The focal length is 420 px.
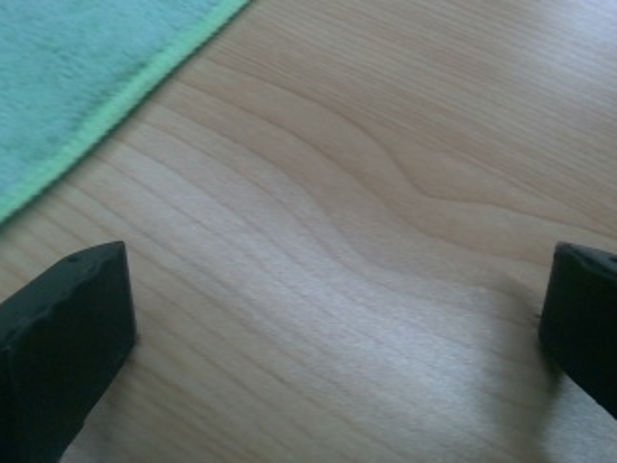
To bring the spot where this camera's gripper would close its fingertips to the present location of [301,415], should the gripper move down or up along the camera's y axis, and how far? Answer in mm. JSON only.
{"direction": "down", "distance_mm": 33}

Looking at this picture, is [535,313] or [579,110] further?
[579,110]

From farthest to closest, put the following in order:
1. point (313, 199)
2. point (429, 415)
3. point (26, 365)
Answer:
point (313, 199), point (429, 415), point (26, 365)

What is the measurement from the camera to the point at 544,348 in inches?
3.85

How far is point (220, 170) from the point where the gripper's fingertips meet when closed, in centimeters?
3.9

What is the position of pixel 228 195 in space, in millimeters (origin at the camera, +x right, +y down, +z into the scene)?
(-22, -10, 113)

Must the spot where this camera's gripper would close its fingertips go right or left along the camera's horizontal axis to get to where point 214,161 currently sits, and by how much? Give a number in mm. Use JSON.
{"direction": "left", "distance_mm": 32}

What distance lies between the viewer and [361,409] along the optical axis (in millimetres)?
91

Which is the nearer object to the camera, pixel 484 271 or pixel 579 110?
pixel 484 271

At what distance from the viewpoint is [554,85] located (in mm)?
132

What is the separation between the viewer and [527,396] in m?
0.09

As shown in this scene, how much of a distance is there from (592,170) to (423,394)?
0.08 metres

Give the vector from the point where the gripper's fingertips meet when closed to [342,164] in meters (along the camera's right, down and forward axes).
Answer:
(0.003, -0.025, 0.005)

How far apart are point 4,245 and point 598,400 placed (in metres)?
0.14

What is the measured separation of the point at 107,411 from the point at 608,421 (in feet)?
0.36

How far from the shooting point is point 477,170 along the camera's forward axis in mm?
118

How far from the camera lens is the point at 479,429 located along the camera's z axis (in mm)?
90

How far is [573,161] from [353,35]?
3.06 inches

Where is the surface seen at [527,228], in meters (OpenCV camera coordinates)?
(0.057, -0.001, 0.111)

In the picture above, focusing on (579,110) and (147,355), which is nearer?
(147,355)

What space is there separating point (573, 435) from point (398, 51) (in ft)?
0.38

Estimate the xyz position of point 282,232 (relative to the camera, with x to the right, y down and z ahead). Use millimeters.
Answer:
(-7, 0, 109)

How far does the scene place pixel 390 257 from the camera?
0.11m

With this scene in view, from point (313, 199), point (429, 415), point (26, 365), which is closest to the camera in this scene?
point (26, 365)

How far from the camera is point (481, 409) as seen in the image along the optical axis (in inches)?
3.62

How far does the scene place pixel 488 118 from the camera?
0.412 feet
